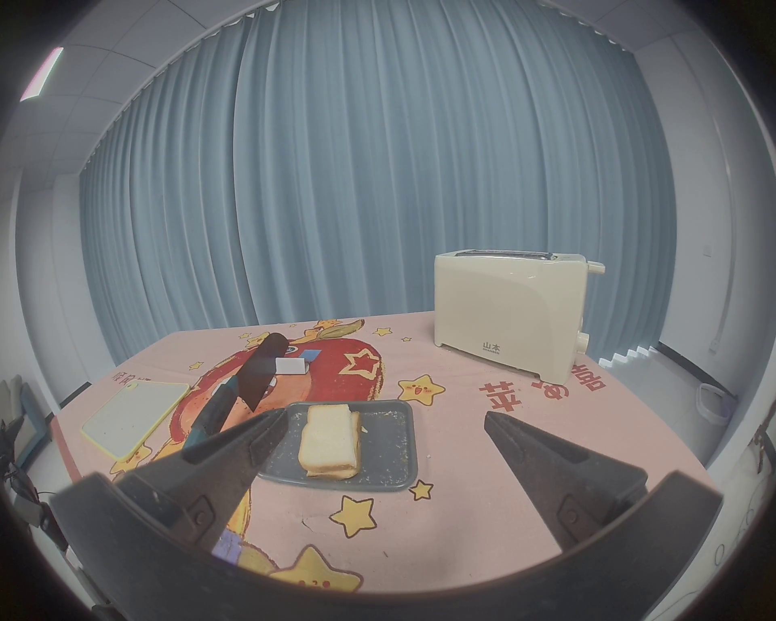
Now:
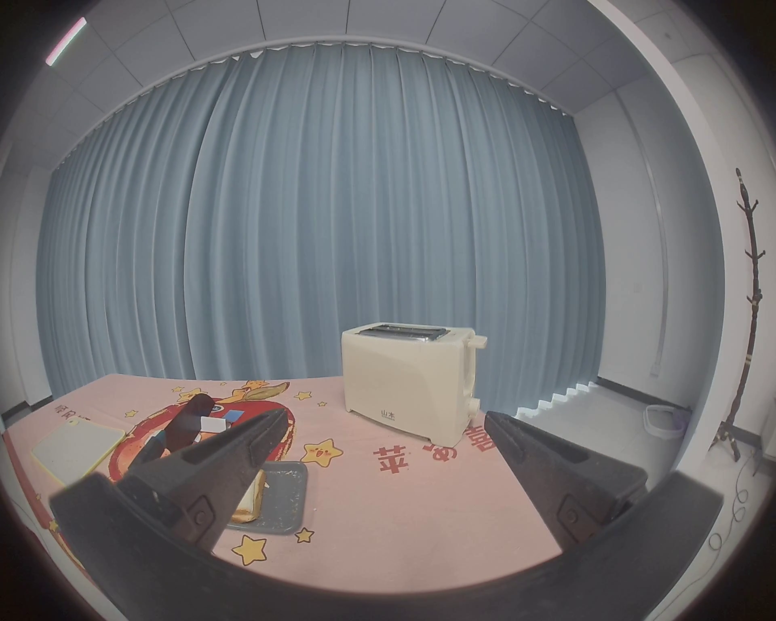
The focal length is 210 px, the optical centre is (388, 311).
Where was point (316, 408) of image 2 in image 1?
[401, 343]
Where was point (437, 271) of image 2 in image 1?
[507, 207]
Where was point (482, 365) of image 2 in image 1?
hidden
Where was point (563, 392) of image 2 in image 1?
[624, 352]
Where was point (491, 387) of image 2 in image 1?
hidden
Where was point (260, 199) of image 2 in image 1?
[308, 141]
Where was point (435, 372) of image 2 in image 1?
[557, 295]
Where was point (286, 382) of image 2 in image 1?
[361, 320]
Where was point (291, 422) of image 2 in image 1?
[377, 358]
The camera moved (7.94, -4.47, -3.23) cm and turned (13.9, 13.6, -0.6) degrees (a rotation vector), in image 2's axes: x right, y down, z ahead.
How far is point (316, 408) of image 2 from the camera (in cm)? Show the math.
In image 1: (401, 343)
Lens distortion: too large to triangulate
Depth by eye ≈ 39.1 cm
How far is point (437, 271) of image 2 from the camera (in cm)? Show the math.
In image 1: (507, 207)
Lens distortion: too large to triangulate
Depth by eye ≈ 109.1 cm
